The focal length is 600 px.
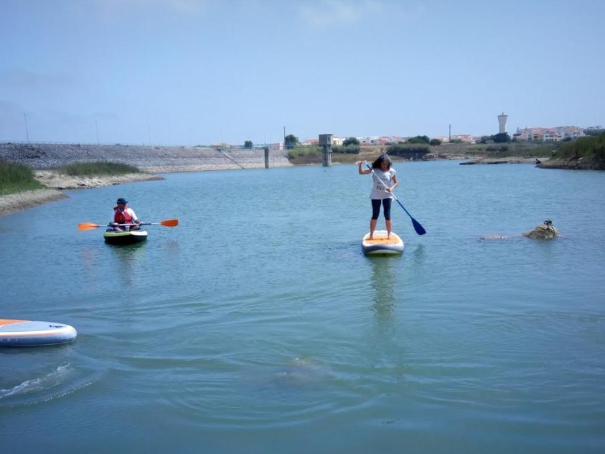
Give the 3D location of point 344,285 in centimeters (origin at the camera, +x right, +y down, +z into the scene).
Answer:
(64, 89, 905)

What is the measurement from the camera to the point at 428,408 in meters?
4.65

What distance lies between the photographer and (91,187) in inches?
1900

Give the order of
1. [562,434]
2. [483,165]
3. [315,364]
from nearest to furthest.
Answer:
1. [562,434]
2. [315,364]
3. [483,165]

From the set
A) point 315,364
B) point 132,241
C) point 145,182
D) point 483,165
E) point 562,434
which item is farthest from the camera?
point 483,165

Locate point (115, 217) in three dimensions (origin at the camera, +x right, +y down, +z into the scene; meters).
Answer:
(-4.59, -0.24, 14.70)

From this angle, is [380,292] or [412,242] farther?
[412,242]

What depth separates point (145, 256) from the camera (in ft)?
42.0

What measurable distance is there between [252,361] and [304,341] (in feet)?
2.45

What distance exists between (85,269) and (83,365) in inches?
234

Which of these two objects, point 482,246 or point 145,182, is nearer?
point 482,246

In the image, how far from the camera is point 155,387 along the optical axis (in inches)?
207

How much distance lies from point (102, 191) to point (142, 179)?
18306mm

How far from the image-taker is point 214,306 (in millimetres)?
8053

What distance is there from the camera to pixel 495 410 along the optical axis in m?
4.56

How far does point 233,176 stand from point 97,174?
59.1 ft

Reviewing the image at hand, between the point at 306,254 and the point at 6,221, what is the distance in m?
14.1

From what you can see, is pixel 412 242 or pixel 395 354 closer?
pixel 395 354

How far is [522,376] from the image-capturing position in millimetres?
5207

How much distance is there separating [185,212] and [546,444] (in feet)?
70.0

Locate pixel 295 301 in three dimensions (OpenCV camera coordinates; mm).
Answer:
(-92, 1016, 8098)

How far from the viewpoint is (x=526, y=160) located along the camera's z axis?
249 ft

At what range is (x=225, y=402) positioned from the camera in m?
4.89
